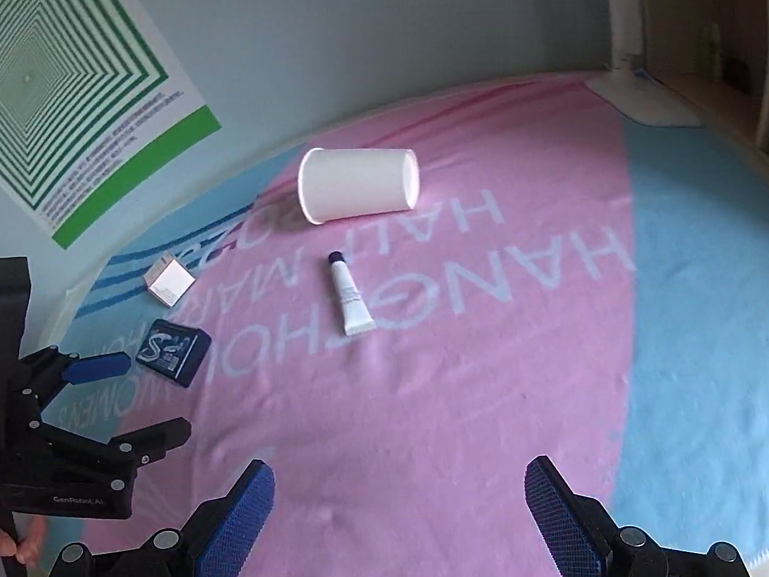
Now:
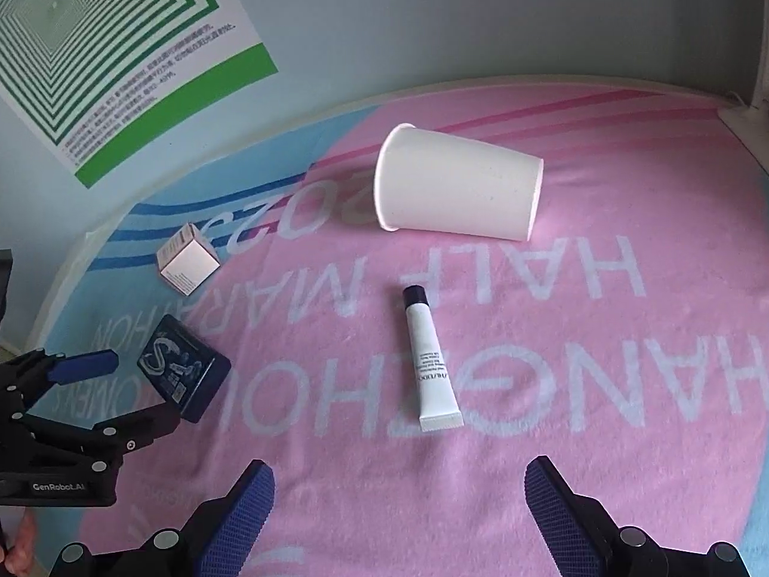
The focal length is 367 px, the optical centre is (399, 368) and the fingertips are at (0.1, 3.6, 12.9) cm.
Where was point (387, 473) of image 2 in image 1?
[328, 372]
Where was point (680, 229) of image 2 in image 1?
[536, 173]
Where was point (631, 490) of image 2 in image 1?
[510, 341]
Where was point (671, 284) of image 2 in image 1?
[526, 209]
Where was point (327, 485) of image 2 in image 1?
[287, 393]
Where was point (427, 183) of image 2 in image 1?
[333, 183]
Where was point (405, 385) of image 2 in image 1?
[335, 315]
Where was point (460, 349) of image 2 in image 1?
[370, 284]
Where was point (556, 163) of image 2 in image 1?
[438, 154]
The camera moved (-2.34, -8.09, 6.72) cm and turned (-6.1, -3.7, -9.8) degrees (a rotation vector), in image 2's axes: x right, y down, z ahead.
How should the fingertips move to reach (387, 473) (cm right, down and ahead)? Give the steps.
In image 1: (328, 372)
Lens distortion: small
With the camera's turn undone = (328, 372) rotated by (6.1, 3.7, 9.8) degrees = (356, 323)
Disparity in y = 323 - 473 = -150 px
Pixels from centre = 323 - 368 = -45 px
Depth = (focal length * move down - pixels from centre * move ahead) / disparity = (367 * (-8.09) - (-45) * 6.72) / (-150) = (-2969.03 - (-302.4)) / (-150) = -2666.63 / (-150) = 17.8 cm
Right of the camera: about -0.6 cm
Down from the camera: about 5.3 cm
From the fingertips = (right, down, depth) - fingertips = (-0.6, 5.3, 17.8) - (0.1, 3.6, 12.9) = (-0.7, 1.7, 4.9) cm
Between the fingers? no
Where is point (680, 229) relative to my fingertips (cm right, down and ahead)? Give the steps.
In image 1: (536, 173)
Lens distortion: large, but it has little effect on this depth
With the camera's turn undone = (536, 173) rotated by (6.1, 3.7, 9.8) degrees = (612, 144)
Disparity in y = 144 - 229 = -85 px
Pixels from centre = 144 - 368 = -224 px
Depth = (focal length * move down - pixels from centre * move ahead) / disparity = (367 * (-8.09) - (-224) * 6.72) / (-85) = (-2969.03 - (-1505.28)) / (-85) = -1463.75 / (-85) = 17.2 cm
Right of the camera: about 18.2 cm
Down from the camera: about -8.9 cm
From the fingertips = (right, down, depth) - fingertips = (18.2, -8.9, 17.2) - (0.1, 3.6, 12.9) = (18.1, -12.5, 4.3) cm
Between the fingers? no
